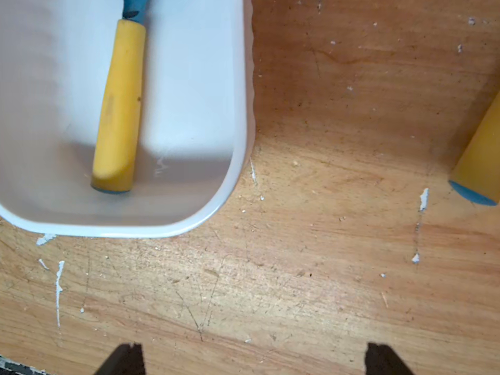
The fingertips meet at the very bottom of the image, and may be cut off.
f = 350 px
Estimate how far the yellow handle at (485, 169) sits to the left or right of the gripper tips.
A. 0.114 metres to the right
B. 0.114 metres to the left
A
What left-right shift would put the TCP in line with the shallow white plastic tub at (34, 2)?
A. 0.155 metres to the right
B. 0.155 metres to the left
B
By how much should the gripper move forward to bring its tips level with the yellow handle at (485, 169)?
A. 0.160 metres
B. 0.099 metres
B
